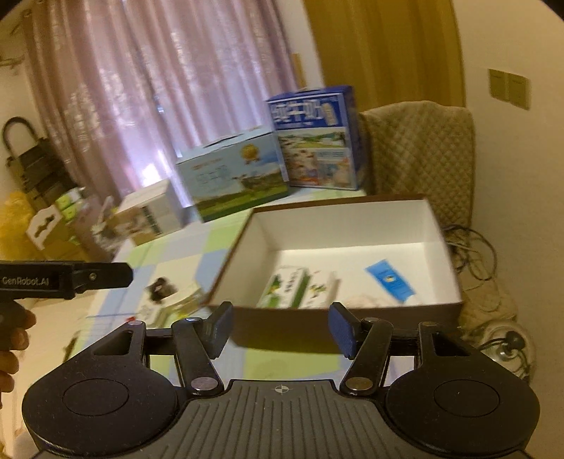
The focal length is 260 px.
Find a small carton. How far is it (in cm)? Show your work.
Position in the image: (238, 172)
Endpoints: (186, 190), (281, 158)
Apparent span = √((281 - 186)² + (190 - 158)²) = 100 px
Physical span ≈ 28.2 cm
Depth = focal length × physical span / apparent span = 260 × 28.2 / 100 = 73.3 cm
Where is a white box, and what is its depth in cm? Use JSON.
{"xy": [343, 236], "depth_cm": 52.9}
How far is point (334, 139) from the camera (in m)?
0.64
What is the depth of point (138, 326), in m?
0.08
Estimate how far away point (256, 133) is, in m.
0.67
